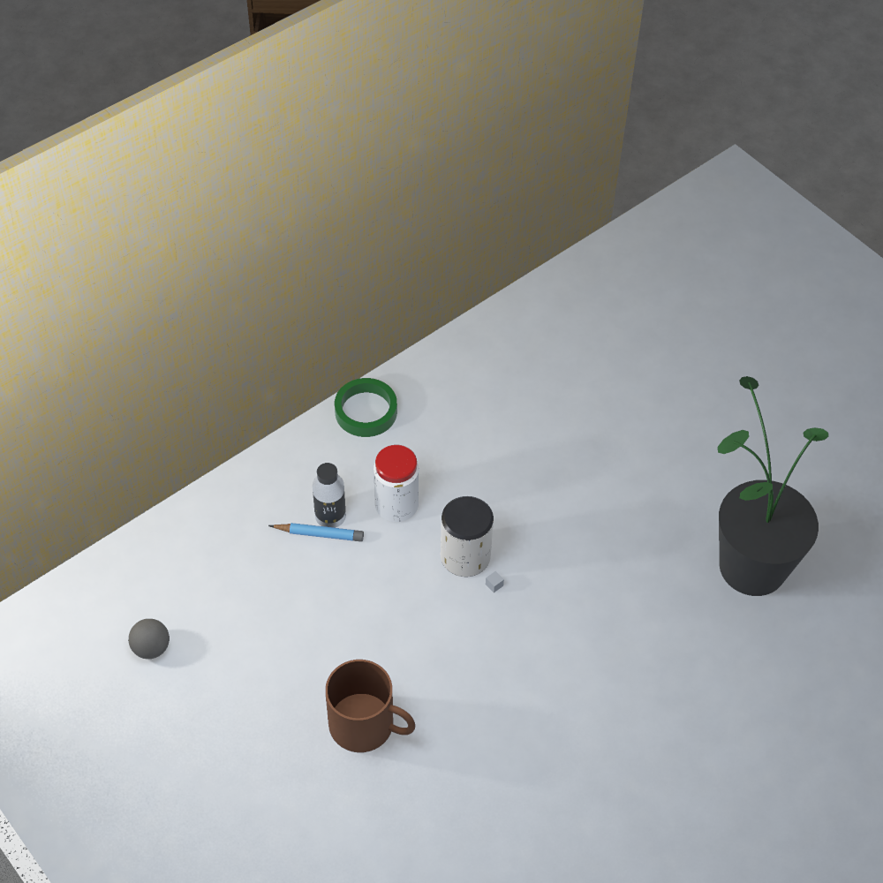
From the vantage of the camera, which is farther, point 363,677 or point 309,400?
point 309,400

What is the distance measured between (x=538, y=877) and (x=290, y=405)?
3.900 feet

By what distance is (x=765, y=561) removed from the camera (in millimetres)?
2176

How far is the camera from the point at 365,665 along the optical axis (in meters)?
2.113

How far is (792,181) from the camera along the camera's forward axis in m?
3.963

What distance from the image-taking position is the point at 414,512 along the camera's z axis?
2351 mm

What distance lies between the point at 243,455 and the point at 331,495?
212 millimetres

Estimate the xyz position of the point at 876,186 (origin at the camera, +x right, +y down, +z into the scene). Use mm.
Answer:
(1093, -640, 3957)

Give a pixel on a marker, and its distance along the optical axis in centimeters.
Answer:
(320,532), 232.3 centimeters

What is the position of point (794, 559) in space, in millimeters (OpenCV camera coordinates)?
(488, 163, 2179)

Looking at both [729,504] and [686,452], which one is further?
[686,452]

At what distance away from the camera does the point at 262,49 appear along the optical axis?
89.58 inches

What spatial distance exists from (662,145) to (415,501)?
1994 millimetres

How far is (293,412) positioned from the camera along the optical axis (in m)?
2.984

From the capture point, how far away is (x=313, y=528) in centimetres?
232.5

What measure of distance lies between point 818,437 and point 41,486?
1275 mm

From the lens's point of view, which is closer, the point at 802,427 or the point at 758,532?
the point at 758,532

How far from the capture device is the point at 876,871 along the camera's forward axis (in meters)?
2.052

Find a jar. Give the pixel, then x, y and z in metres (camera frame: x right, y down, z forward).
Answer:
[396, 483], at (-0.066, 0.060, 2.270)
